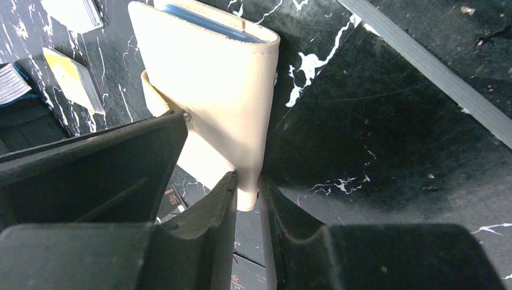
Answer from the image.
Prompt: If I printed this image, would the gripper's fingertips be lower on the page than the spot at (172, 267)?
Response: no

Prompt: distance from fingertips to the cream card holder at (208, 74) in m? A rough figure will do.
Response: ~0.06 m

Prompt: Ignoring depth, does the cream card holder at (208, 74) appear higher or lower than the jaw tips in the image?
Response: higher

